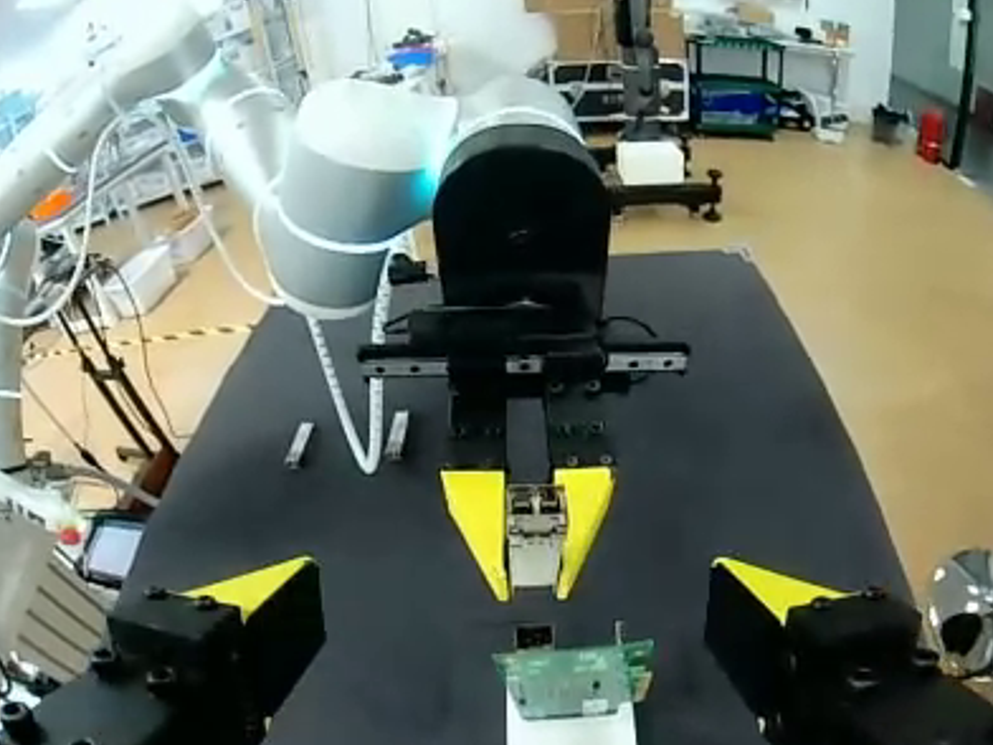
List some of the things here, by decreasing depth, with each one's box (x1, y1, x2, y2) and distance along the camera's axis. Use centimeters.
- black trash bin: [871, 104, 909, 144]; 300.6 cm
- cardboard box: [550, 10, 686, 61]; 269.4 cm
- green circuit board: [494, 639, 656, 720]; 21.5 cm

